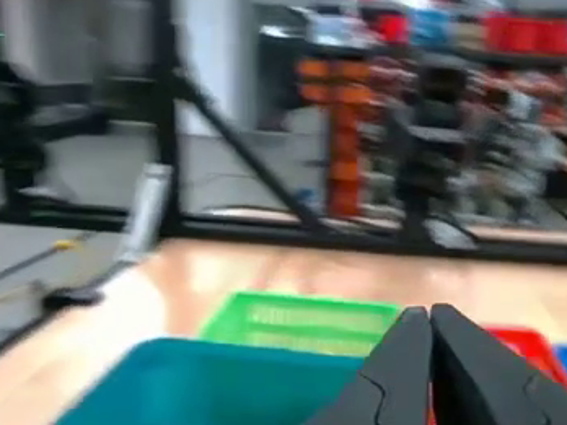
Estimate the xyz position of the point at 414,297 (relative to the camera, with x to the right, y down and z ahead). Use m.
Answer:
(0.153, 0.099, 0.606)

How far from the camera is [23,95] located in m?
0.766

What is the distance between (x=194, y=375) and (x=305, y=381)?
76 mm

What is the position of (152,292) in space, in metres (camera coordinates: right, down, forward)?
(-0.142, 0.089, 0.619)

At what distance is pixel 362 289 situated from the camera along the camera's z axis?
63.2cm

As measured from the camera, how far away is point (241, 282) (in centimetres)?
64.7

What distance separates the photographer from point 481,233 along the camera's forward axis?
2.641 feet

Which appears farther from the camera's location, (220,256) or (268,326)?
(220,256)

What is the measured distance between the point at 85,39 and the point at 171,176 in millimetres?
4229

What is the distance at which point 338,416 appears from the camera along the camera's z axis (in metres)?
0.062

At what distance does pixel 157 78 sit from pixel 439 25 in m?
1.809

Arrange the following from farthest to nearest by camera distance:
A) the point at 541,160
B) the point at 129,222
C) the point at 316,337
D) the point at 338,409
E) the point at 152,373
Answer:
the point at 541,160, the point at 129,222, the point at 316,337, the point at 152,373, the point at 338,409

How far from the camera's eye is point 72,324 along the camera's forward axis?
21.29 inches

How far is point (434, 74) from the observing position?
0.607 meters

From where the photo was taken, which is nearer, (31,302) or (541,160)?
(31,302)

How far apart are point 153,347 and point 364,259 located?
41.2 cm

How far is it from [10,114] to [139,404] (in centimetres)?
56.4

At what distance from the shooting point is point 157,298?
1.968 feet

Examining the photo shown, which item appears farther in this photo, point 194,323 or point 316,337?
point 194,323

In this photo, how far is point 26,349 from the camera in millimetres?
496

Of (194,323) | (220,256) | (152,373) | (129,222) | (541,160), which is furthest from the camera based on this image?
(541,160)

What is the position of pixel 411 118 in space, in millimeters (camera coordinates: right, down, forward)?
(147, -108, 603)

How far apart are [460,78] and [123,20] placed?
4.416m
